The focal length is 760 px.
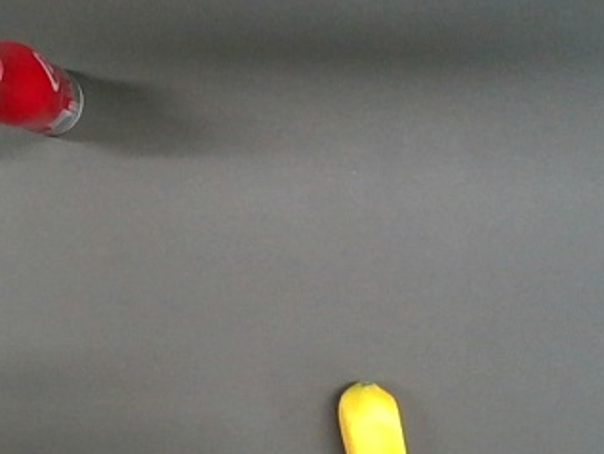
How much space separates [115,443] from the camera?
61.3 cm

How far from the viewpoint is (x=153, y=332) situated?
60.8 cm

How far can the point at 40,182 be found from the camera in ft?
1.919

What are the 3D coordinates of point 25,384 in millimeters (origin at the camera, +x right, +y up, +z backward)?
(-227, -130, -600)

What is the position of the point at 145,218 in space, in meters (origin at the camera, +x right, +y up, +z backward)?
(-0.125, 0.007, -0.599)

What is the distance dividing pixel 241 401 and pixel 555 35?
0.382m

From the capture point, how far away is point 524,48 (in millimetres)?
625

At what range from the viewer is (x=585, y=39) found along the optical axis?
63.0 cm

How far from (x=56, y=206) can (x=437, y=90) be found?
12.48 inches

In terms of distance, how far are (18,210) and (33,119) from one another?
133mm

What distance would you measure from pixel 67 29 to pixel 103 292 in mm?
212

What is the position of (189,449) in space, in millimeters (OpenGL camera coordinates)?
(-93, -185, -620)

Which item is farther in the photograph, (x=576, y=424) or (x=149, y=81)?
(x=576, y=424)

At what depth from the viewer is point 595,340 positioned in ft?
2.145

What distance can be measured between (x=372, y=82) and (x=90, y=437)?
1.213 ft

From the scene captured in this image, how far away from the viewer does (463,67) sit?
62.0 centimetres

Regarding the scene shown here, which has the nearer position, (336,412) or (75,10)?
(75,10)

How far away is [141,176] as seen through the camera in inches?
23.44

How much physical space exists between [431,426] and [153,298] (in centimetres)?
25.3

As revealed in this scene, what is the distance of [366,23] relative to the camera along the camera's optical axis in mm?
607

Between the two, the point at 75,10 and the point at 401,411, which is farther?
the point at 401,411
